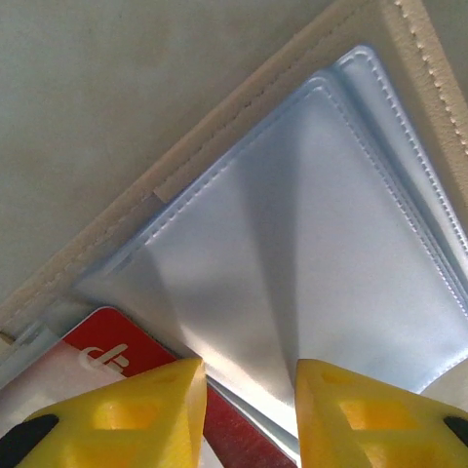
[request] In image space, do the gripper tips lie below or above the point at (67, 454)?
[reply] Above
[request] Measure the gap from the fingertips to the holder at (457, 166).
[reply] Approximately 2.7 in
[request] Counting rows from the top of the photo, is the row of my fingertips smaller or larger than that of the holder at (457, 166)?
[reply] Larger
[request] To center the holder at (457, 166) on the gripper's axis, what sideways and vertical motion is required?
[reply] 1.9 in right, 1.9 in up
